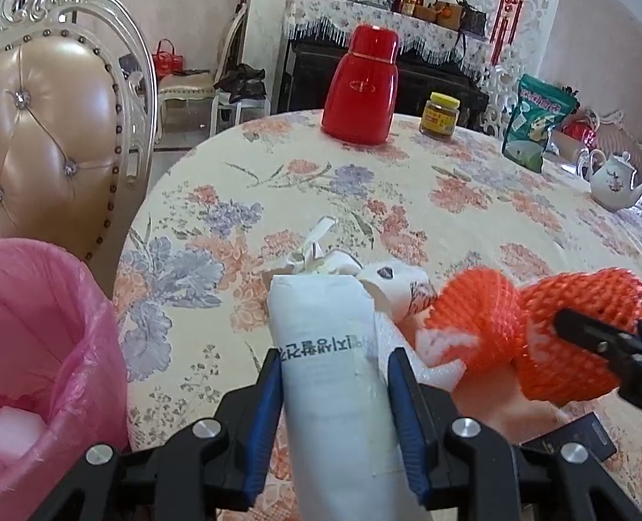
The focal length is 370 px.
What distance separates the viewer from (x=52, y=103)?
35.7 centimetres

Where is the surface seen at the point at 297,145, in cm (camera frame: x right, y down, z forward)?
(-4.1, -19.8, 61.2)

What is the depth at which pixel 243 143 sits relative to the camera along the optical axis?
1.912 ft

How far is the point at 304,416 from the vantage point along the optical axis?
0.334ft

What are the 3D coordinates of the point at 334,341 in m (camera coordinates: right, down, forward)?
(0.004, 0.025, 0.114)

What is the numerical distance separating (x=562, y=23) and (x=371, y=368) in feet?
14.369

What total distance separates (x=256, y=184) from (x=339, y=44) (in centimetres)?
215.0

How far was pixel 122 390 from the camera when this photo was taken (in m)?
0.191

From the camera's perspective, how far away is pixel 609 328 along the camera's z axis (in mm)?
143

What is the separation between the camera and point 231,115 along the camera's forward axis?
7.609 ft

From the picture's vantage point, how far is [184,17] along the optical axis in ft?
9.694

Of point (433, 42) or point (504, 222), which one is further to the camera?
point (433, 42)

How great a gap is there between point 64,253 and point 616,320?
36.6 centimetres

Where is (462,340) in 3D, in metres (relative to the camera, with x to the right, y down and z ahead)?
(0.089, 0.050, 0.216)

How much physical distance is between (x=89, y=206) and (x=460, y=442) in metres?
0.554

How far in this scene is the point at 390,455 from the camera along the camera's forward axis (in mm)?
93

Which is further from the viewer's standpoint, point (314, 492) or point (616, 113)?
point (616, 113)

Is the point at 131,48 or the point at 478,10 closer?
the point at 131,48

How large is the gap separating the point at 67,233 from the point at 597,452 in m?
0.644

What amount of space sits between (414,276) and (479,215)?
0.304 m

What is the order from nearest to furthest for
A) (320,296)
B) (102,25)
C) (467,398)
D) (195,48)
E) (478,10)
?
(320,296) < (467,398) < (102,25) < (478,10) < (195,48)

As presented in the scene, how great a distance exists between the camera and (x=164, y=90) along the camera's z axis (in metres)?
2.292

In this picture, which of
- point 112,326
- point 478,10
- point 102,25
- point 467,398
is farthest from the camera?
point 478,10
